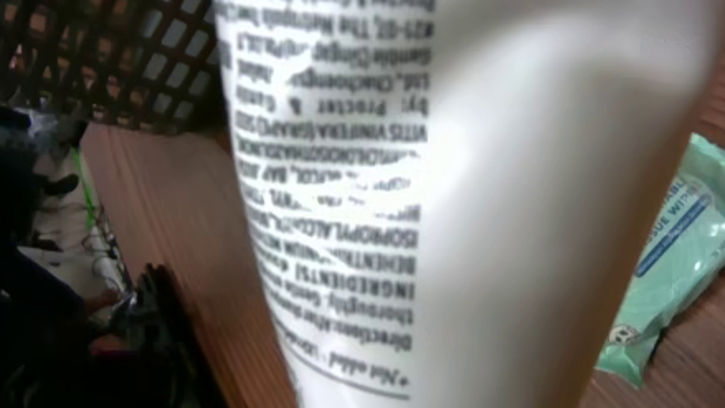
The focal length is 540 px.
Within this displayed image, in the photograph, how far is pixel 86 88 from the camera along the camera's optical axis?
50.1 cm

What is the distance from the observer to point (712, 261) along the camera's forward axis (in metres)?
0.219

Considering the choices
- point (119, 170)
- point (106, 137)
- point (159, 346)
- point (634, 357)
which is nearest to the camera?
point (634, 357)

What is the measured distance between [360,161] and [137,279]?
0.607 meters

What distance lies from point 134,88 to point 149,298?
207 millimetres

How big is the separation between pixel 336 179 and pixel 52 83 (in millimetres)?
511

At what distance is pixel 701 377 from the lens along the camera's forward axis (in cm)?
23.4

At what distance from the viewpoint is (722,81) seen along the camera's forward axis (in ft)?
0.845

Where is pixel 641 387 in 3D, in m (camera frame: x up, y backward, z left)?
(-0.092, -0.251, -0.139)

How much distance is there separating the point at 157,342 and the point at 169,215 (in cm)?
17.8

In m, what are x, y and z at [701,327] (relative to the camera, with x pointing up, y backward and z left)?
(-0.060, -0.240, -0.163)

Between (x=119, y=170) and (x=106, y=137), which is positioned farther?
(x=106, y=137)

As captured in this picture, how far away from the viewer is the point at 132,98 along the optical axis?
529 millimetres

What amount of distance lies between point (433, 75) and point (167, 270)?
61.3cm

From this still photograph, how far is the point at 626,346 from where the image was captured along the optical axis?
244 mm

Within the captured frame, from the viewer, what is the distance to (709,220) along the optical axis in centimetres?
22.0

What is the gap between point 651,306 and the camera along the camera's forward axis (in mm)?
231

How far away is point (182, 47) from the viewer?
0.510 metres

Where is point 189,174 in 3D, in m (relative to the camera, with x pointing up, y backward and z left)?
(0.033, -0.636, 0.195)

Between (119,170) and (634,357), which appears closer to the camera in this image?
(634,357)

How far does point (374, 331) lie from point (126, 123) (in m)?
0.551

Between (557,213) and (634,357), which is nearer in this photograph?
(557,213)

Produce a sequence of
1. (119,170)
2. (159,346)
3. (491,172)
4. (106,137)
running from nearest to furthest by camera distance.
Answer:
(491,172) → (159,346) → (119,170) → (106,137)
